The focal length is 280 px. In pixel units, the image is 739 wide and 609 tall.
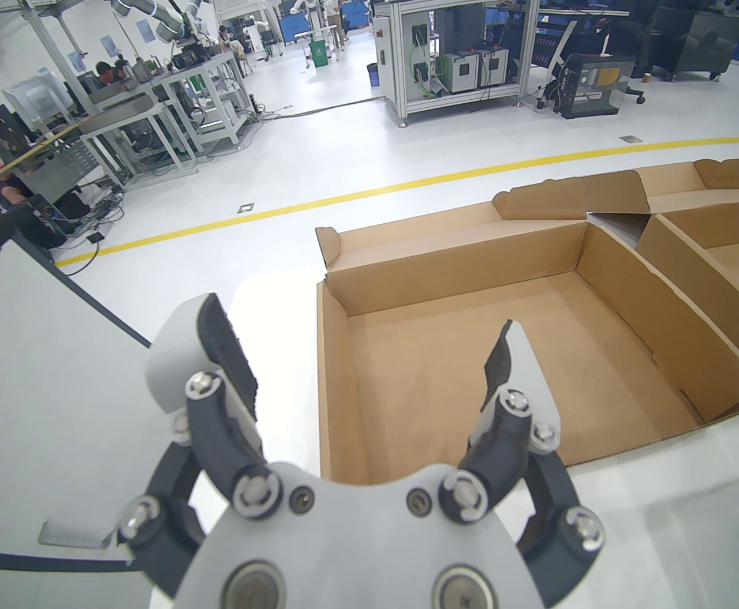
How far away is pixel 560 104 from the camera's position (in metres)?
2.39

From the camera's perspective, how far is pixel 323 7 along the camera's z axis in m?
4.79

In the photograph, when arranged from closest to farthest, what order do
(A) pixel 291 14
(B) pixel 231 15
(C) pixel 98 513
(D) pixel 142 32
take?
(C) pixel 98 513 < (D) pixel 142 32 < (B) pixel 231 15 < (A) pixel 291 14

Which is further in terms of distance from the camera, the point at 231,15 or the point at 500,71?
the point at 231,15

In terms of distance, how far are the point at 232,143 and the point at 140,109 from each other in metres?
0.97

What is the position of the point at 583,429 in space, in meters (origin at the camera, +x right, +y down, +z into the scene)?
(0.192, 0.104, 0.226)

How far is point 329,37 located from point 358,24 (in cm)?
78.4

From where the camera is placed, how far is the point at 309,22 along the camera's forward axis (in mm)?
4835

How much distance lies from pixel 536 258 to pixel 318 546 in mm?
368

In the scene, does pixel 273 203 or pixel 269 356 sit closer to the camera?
pixel 269 356

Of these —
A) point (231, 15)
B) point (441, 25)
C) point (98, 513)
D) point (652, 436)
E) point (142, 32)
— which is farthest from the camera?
point (231, 15)

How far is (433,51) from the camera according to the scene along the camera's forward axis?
2659 mm

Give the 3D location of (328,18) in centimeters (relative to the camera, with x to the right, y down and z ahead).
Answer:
(-57.7, -530.0, 471.2)

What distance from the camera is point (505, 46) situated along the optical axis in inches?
100.29

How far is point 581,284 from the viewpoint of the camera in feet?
1.06

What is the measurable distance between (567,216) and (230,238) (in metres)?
2.09

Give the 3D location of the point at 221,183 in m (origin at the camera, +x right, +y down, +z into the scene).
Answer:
(-1.389, -1.252, 2.709)

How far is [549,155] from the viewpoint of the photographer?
76.91 inches

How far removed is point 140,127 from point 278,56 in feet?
12.79

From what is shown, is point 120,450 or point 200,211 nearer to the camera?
point 120,450

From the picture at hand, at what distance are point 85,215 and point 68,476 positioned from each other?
12.530 ft

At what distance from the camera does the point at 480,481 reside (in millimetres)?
61

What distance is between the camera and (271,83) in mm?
4782
